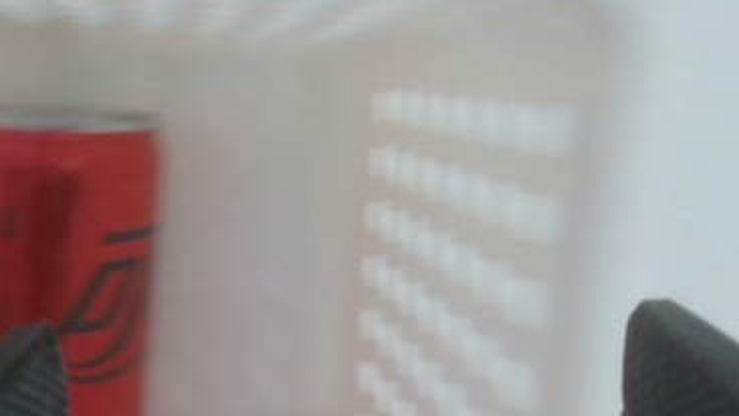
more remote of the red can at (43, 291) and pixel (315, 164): pixel (315, 164)
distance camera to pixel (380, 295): 9.9 inches
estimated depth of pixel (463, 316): 8.9 inches
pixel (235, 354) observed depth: 10.1 inches
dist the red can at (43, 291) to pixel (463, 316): 3.9 inches
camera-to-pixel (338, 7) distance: 9.1 inches
